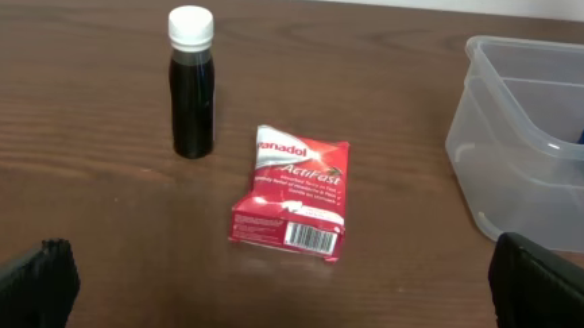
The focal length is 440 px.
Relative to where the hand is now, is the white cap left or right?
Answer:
Left.
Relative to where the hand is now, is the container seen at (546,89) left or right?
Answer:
Right.
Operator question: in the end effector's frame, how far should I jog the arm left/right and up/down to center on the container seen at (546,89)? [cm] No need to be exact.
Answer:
Right: 21 cm / down: 7 cm.
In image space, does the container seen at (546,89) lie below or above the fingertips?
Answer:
Above.
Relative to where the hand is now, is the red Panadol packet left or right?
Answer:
Right.
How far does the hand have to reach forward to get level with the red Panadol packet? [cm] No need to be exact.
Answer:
About 14 cm.
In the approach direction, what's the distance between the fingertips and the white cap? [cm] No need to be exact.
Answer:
About 21 cm.
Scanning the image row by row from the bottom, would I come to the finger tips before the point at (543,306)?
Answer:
No.
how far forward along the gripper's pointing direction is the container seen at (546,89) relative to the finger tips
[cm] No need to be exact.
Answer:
About 24 cm.
